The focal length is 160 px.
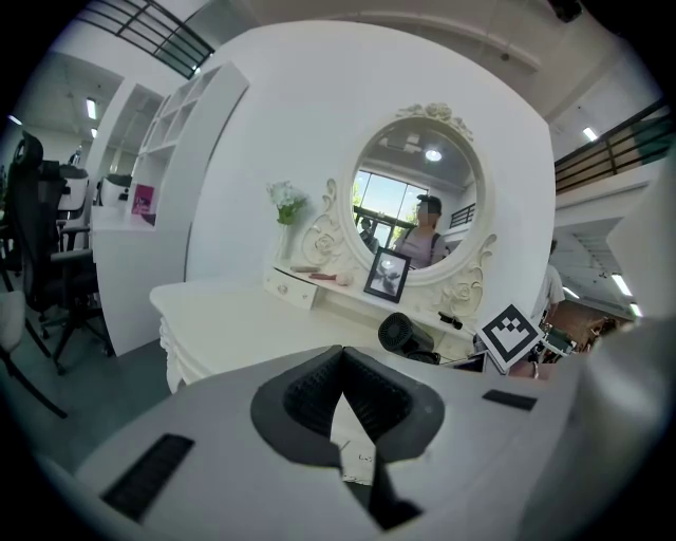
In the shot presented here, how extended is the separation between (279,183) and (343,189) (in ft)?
0.703

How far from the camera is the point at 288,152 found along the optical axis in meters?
0.570

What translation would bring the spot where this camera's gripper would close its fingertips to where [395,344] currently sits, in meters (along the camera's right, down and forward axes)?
(0.089, 0.079, 0.144)

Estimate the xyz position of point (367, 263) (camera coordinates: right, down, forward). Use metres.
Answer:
(0.087, -0.017, 0.506)

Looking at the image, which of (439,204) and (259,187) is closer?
(439,204)

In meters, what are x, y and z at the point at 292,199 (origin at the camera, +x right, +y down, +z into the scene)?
(-0.151, -0.222, 0.472)

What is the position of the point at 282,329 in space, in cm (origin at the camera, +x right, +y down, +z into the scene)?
(-12.2, 12.9, 31.9)

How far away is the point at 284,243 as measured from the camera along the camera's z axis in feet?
1.813

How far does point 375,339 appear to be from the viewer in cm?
39.5

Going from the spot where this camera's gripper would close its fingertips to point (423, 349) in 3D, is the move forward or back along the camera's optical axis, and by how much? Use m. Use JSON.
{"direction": "forward", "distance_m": 0.139}

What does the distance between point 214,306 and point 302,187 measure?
49.3cm

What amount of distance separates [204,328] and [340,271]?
1.352 ft

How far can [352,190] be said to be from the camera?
1.664 ft

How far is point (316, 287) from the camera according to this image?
1.400ft

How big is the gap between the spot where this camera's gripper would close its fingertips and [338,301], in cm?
44.4

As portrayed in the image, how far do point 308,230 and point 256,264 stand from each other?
0.310 m

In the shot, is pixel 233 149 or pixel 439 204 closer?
pixel 439 204

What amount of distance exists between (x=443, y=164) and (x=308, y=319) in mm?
678

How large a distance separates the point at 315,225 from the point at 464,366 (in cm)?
53.4

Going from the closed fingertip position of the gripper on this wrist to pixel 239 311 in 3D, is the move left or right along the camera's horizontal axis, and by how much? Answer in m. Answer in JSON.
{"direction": "left", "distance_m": 0.233}

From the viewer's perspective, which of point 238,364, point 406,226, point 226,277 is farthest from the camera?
point 406,226

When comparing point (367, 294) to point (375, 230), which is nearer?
point (367, 294)

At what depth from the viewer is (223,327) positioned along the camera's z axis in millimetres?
255

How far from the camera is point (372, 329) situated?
1.475 ft

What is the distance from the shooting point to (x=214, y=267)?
75.2cm

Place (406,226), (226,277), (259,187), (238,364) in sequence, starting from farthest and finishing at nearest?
(259,187) > (406,226) > (226,277) > (238,364)

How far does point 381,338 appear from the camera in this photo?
279 millimetres
